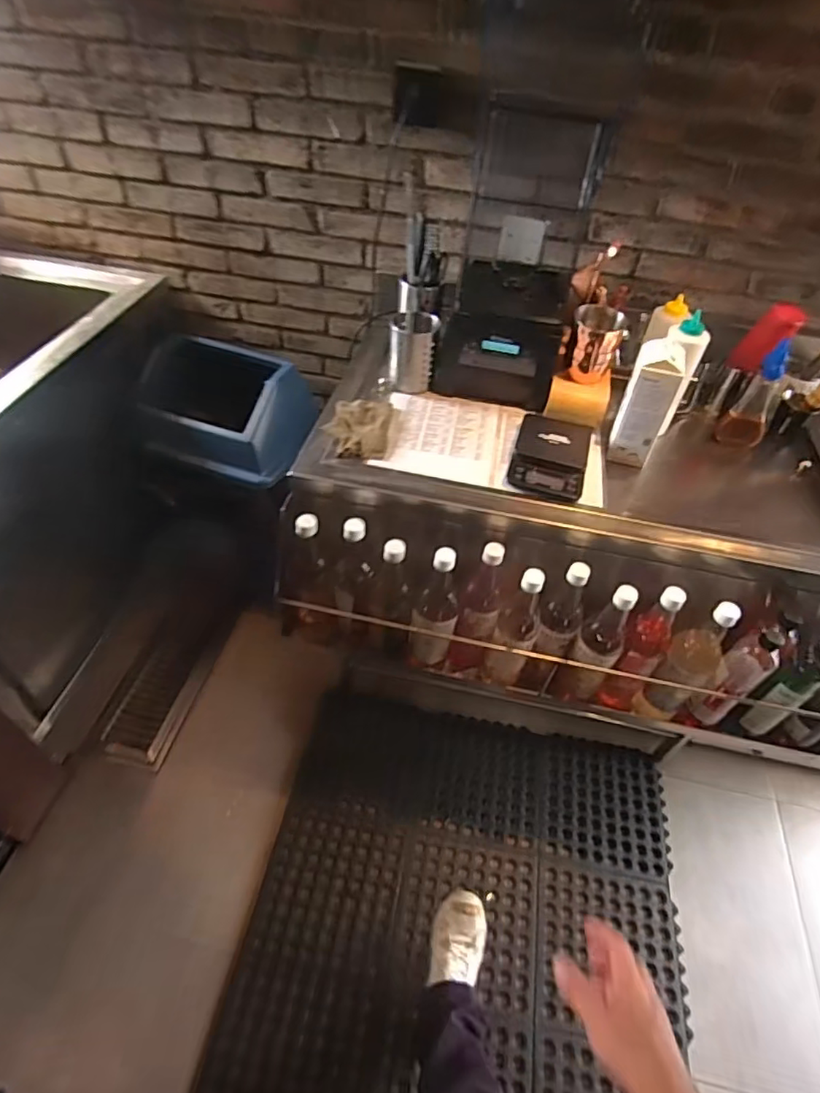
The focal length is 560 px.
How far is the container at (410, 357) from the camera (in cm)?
106.0
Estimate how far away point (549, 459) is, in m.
0.960
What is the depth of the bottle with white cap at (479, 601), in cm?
99.1
